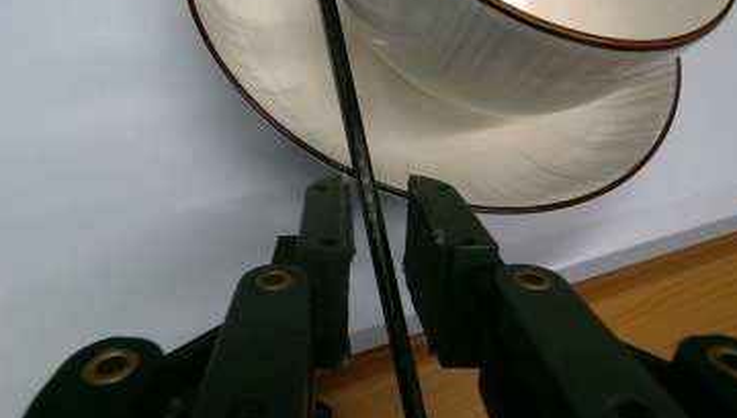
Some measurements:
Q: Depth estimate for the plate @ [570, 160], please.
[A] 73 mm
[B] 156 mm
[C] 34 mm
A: B
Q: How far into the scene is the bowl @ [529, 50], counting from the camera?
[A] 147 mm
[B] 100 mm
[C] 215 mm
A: B
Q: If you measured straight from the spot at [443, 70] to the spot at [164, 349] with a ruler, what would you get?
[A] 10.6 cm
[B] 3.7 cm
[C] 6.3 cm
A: A
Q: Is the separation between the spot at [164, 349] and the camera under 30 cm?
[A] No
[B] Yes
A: B
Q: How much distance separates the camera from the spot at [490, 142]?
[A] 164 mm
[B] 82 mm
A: A
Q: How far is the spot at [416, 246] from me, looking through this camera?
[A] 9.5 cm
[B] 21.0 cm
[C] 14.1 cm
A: A
